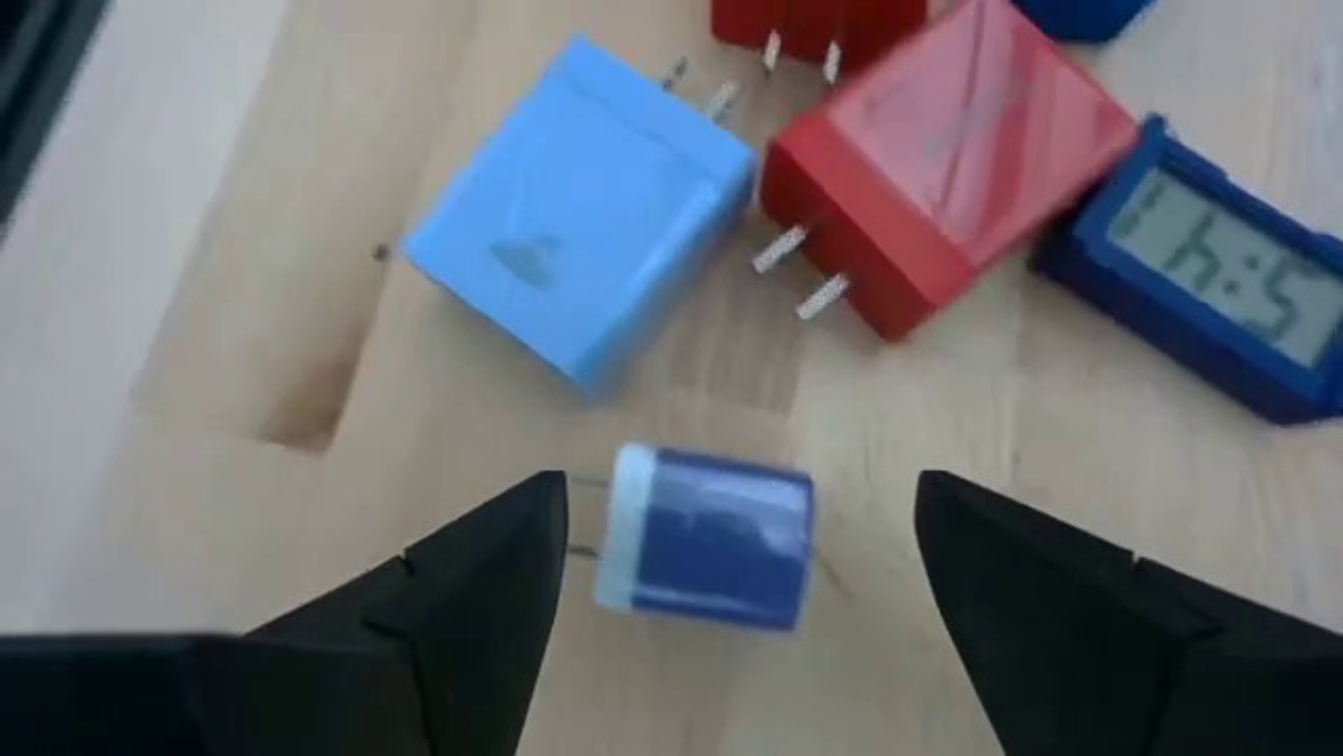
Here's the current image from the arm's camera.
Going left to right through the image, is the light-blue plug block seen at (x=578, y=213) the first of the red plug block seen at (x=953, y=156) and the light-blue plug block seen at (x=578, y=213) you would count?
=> Yes
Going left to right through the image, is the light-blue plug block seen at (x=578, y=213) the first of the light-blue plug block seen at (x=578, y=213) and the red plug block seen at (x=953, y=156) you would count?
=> Yes
